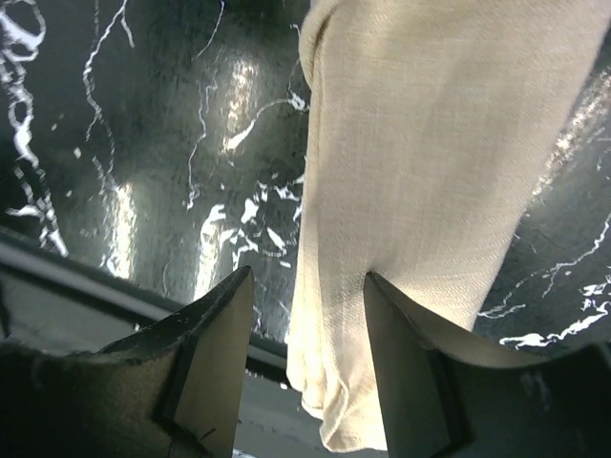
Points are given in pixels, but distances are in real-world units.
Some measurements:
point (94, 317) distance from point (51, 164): 121 mm
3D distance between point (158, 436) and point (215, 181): 132 mm
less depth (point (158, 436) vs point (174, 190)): point (158, 436)
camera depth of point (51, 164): 197 mm
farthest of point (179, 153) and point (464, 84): point (179, 153)
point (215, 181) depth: 181 mm
